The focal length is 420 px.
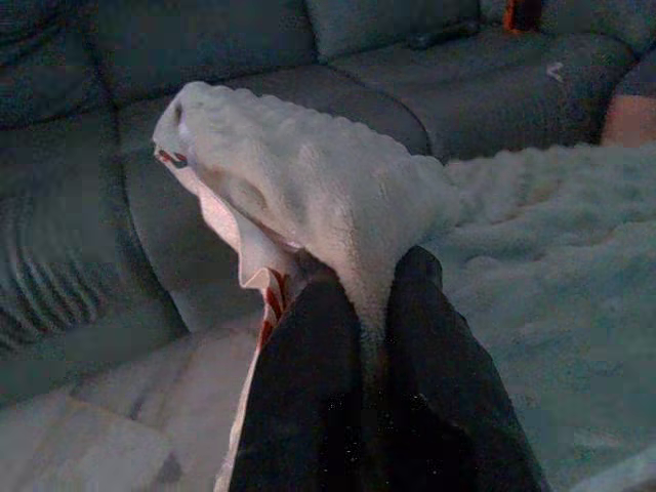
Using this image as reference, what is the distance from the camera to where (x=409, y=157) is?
4.64 inches

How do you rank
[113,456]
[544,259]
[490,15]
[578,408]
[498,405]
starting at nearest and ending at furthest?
1. [498,405]
2. [578,408]
3. [544,259]
4. [113,456]
5. [490,15]

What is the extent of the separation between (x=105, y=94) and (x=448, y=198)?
1.099 meters

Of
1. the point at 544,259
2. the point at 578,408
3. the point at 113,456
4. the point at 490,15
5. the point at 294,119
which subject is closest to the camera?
the point at 578,408

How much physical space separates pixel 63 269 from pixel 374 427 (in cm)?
66.5

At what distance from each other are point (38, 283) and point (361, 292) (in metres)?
0.675

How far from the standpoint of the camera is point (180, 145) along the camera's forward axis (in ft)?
0.519

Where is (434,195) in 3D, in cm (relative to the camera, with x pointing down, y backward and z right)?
(-1.3, -10.6, 2.6)

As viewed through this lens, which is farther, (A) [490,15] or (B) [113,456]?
(A) [490,15]

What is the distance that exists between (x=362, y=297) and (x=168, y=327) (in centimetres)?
85.9

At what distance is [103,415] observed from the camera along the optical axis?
2.878 ft

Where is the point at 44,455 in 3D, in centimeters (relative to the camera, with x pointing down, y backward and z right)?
(42.6, -83.3, -58.2)

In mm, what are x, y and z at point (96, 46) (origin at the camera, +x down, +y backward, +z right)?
(-458, -953, -546)

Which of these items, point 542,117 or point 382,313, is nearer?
point 382,313

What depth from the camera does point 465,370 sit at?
61 millimetres

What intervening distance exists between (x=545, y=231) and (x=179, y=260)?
0.629 metres

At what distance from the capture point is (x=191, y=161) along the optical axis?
0.144 m

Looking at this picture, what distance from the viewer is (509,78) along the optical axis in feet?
2.948

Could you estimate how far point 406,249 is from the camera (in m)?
0.086

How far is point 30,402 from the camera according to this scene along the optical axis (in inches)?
35.39

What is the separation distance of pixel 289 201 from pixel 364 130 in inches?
2.28

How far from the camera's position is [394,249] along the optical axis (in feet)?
0.268

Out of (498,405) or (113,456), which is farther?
(113,456)
